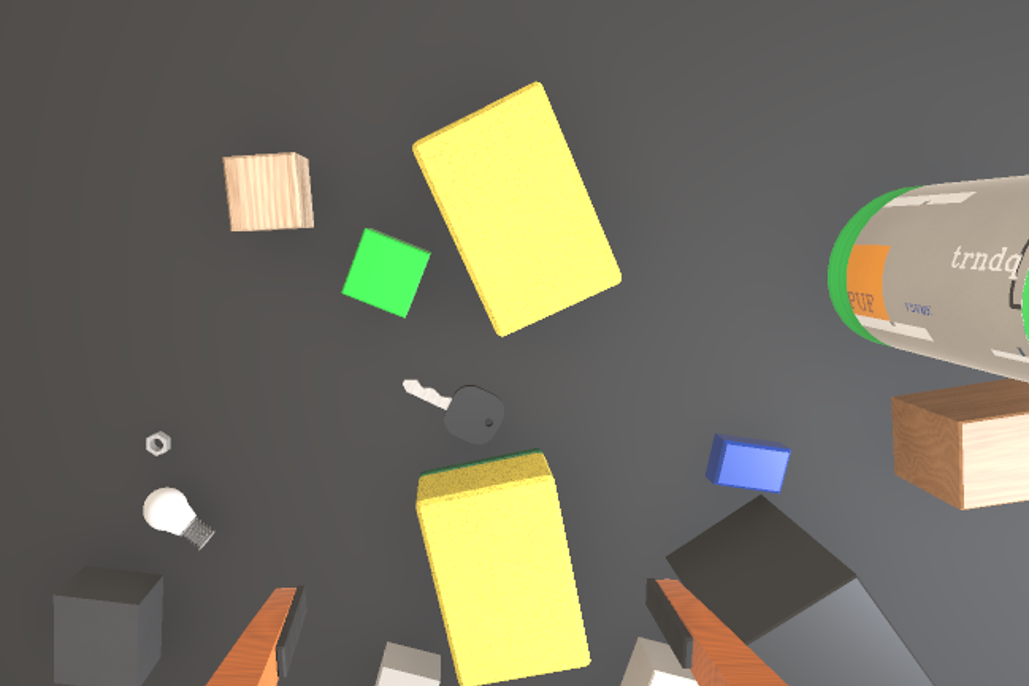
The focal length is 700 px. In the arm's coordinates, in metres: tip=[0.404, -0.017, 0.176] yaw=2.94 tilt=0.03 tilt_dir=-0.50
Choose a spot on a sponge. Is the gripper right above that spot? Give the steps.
Sponge: pixel (501, 567)
Going straight down, the gripper lands at: (463, 431)
Offset right in the picture ≈ 0.014 m
Offset up in the picture ≈ -0.050 m
Picture right, in the arm's axes = (cos(yaw), sin(yaw)) = (cos(2.94), sin(2.94)) = (-0.980, 0.200)
Picture up, in the arm's axes = (-sin(yaw), cos(yaw)) = (-0.200, -0.980)
Move = offset right × picture right + offset up × picture up = 0.014 × (-0.980, 0.200) + (-0.050) × (-0.200, -0.980) = (-0.004, 0.052) m
Target = tip + move = (0.404, -0.017) + (-0.004, 0.052) = (0.400, 0.035) m
Distance to move = √((-0.004)² + 0.052²) = 0.052 m
Lined up (within 0.02 m)? 0.052 ≥ 0.02, so no
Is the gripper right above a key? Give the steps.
Key: pixel (465, 411)
Going straight down, the gripper lands at: (463, 431)
Offset right in the picture ≈ 0.000 m
Offset up in the picture ≈ 0.010 m
Picture right, in the arm's axes = (cos(yaw), sin(yaw)) = (cos(2.94), sin(2.94)) = (-0.980, 0.200)
Picture up, in the arm's axes = (-sin(yaw), cos(yaw)) = (-0.200, -0.980)
Move = offset right × picture right + offset up × picture up = 0.000 × (-0.980, 0.200) + 0.010 × (-0.200, -0.980) = (-0.002, -0.010) m
Target = tip + move = (0.404, -0.017) + (-0.002, -0.010) = (0.402, -0.027) m
Distance to move = √((-0.002)² + (-0.010)²) = 0.010 m
Lined up (within 0.02 m)? 0.010 < 0.02, so yes
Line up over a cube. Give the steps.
Cube: pixel (386, 271)
Going straight down, the gripper lands at: (463, 431)
Offset right in the picture ≈ -0.032 m
Offset up in the picture ≈ 0.076 m
Picture right, in the arm's axes = (cos(yaw), sin(yaw)) = (cos(2.94), sin(2.94)) = (-0.980, 0.200)
Picture up, in the arm's axes = (-sin(yaw), cos(yaw)) = (-0.200, -0.980)
Move = offset right × picture right + offset up × picture up = -0.032 × (-0.980, 0.200) + 0.076 × (-0.200, -0.980) = (0.016, -0.081) m
Target = tip + move = (0.404, -0.017) + (0.016, -0.081) = (0.420, -0.098) m
Distance to move = √(0.016² + (-0.081)²) = 0.083 m
Lined up before the move (within 0.02 m)? 0.083 ≥ 0.02, so no
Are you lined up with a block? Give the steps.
Block: pixel (747, 463)
Going straight down, the gripper lands at: (463, 431)
Offset right in the picture ≈ 0.126 m
Offset up in the picture ≈ -0.013 m
Picture right, in the arm's axes = (cos(yaw), sin(yaw)) = (cos(2.94), sin(2.94)) = (-0.980, 0.200)
Picture up, in the arm's axes = (-sin(yaw), cos(yaw)) = (-0.200, -0.980)
Move = offset right × picture right + offset up × picture up = 0.126 × (-0.980, 0.200) + (-0.013) × (-0.200, -0.980) = (-0.121, 0.038) m
Target = tip + move = (0.404, -0.017) + (-0.121, 0.038) = (0.283, 0.021) m
Distance to move = √((-0.121)² + 0.038²) = 0.127 m
Lined up (within 0.02 m)? 0.127 ≥ 0.02, so no
